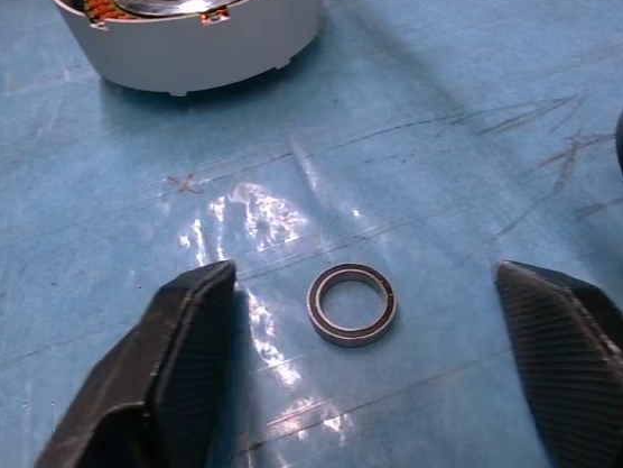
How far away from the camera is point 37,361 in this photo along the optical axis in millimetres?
102

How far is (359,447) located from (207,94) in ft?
0.408

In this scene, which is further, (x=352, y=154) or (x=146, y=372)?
(x=352, y=154)

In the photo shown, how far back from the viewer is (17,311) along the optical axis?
0.110 m

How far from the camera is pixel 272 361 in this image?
0.097 meters

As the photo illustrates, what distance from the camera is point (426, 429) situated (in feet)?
0.284

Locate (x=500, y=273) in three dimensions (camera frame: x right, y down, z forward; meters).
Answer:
(0.042, 0.009, 0.099)

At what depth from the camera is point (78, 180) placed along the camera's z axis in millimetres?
137

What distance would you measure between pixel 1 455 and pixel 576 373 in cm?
11.1

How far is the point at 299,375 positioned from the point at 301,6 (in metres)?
0.115

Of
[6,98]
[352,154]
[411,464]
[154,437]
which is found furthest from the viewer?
[6,98]

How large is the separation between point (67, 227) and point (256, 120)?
65 mm

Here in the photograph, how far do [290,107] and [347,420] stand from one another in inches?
3.91

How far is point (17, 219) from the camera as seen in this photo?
0.129 metres

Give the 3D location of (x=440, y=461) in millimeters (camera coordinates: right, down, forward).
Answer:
(25, 43, 83)

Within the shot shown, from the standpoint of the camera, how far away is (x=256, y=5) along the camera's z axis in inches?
5.24

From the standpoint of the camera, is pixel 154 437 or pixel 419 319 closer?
pixel 154 437

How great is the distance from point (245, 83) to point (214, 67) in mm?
19

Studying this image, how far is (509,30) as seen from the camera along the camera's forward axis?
0.161 meters

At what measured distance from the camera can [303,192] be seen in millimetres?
125

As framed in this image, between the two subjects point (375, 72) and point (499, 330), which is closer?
point (499, 330)

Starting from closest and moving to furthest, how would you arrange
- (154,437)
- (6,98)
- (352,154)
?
1. (154,437)
2. (352,154)
3. (6,98)

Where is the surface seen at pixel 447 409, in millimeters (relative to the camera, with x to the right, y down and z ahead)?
(27, 35, 88)
